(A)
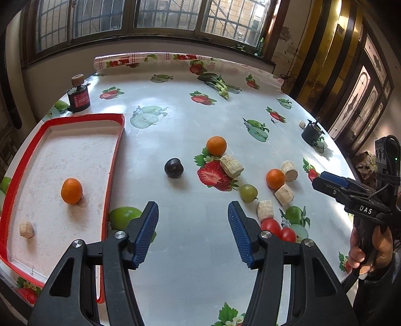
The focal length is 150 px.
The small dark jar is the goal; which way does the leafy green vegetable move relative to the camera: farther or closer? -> closer
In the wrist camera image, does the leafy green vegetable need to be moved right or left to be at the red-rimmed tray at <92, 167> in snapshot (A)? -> left
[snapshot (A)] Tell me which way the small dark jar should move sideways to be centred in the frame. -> right
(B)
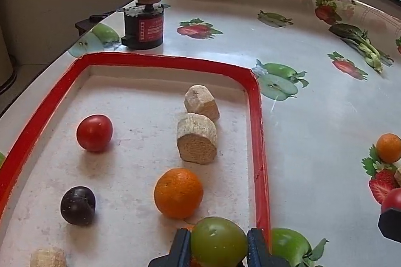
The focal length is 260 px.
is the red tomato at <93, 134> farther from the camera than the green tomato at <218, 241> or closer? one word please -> farther
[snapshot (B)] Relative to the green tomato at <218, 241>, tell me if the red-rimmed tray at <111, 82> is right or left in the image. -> left
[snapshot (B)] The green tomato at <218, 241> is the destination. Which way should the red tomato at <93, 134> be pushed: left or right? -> right
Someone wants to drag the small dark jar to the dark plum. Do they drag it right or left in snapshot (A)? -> right
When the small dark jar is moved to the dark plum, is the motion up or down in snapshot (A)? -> down
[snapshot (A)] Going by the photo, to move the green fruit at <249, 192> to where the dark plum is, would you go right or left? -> left
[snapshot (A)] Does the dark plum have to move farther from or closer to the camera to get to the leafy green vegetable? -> farther
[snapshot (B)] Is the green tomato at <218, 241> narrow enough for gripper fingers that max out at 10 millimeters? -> no
